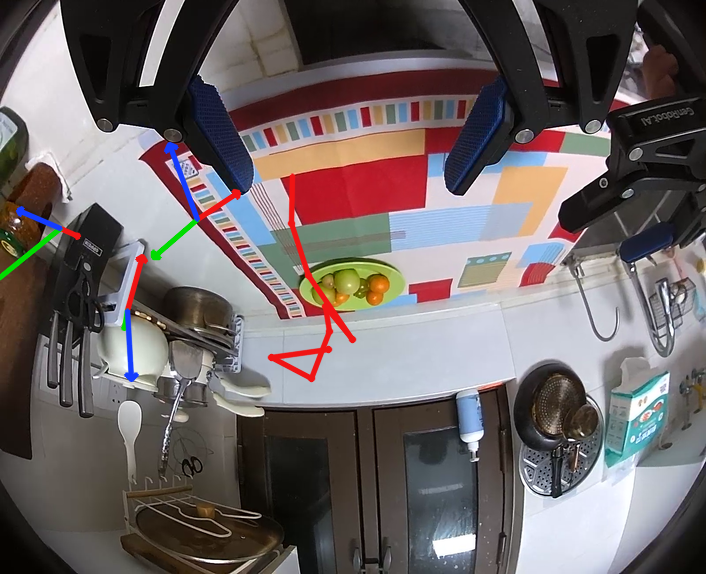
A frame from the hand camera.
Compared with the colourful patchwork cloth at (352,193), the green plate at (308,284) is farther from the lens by 18.4 centimeters.
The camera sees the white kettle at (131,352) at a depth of 34.2 centimeters.
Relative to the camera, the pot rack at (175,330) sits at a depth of 46.8 centimeters.
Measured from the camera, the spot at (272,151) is 28.9 centimeters away.
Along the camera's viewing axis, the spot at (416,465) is 55.2 centimeters out.
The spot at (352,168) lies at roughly 32.1 centimeters from the camera.
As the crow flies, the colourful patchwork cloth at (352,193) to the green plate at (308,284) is 24.2 centimeters.
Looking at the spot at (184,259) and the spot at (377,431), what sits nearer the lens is the spot at (184,259).
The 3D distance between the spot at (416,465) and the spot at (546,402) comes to 36.0 centimeters.
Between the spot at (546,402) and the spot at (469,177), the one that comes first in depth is the spot at (469,177).
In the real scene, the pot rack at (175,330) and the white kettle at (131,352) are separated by 12.8 centimeters, point to point.
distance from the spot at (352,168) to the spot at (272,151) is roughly 10.0 centimeters
